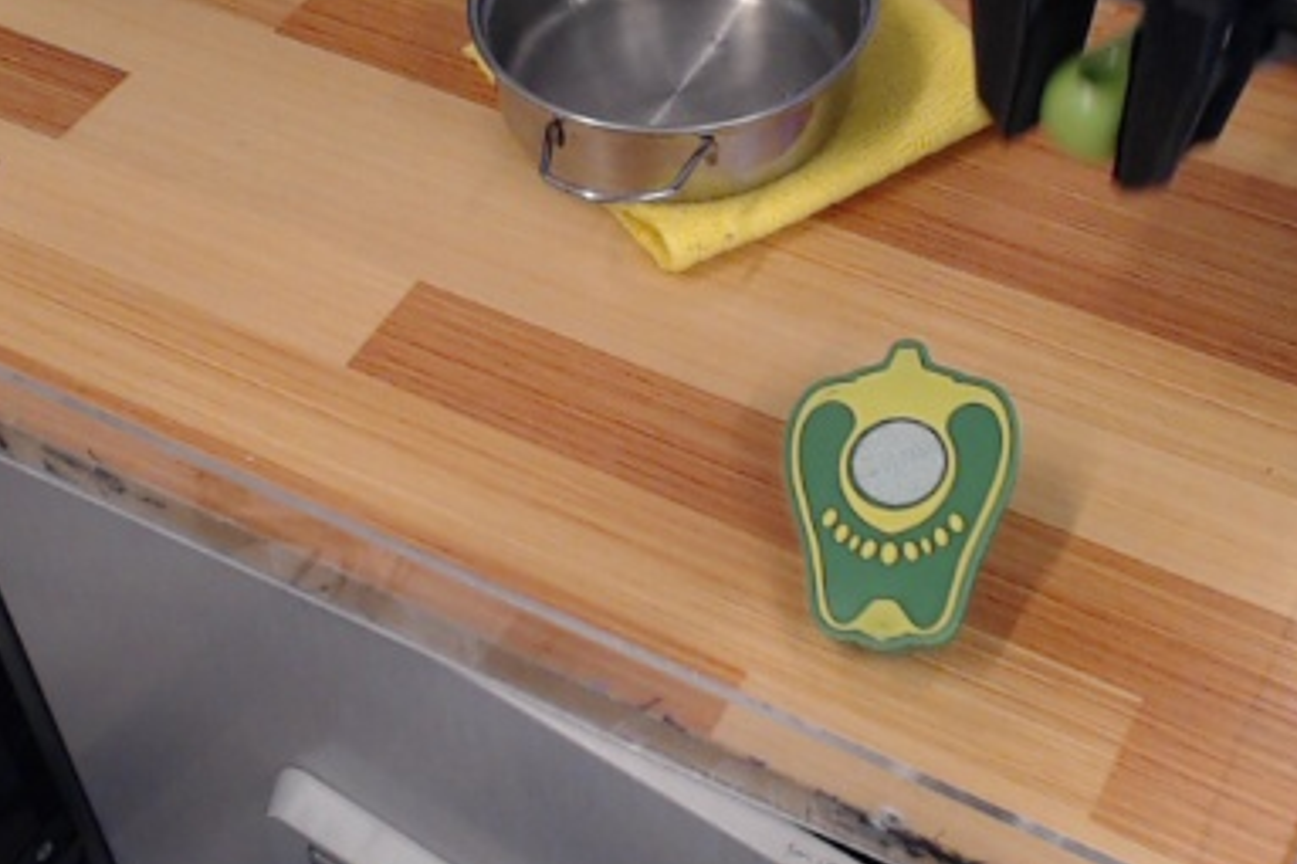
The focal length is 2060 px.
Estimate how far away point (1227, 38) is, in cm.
38.3
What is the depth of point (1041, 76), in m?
0.43
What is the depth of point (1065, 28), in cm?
42.8
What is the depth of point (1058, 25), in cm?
42.4
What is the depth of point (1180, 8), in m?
0.38
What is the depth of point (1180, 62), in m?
0.39
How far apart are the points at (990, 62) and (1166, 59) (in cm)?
4.2
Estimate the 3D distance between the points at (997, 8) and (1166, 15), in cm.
3.8
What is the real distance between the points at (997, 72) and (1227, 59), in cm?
5.2
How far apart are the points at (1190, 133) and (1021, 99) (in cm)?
4.0
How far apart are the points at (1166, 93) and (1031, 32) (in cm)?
3.2
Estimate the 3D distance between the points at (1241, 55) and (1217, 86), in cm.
0.9
